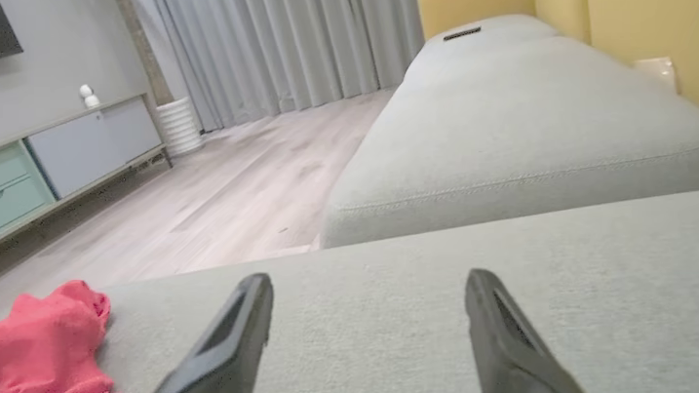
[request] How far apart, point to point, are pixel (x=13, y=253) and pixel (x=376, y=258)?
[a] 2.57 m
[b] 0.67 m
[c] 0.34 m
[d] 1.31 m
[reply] [a] 2.57 m
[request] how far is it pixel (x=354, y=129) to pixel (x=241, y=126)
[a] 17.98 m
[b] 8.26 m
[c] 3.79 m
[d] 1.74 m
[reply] [d] 1.74 m
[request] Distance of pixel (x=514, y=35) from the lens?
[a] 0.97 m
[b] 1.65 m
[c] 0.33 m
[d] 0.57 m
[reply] [b] 1.65 m
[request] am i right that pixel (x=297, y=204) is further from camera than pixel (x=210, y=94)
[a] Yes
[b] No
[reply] [b] No
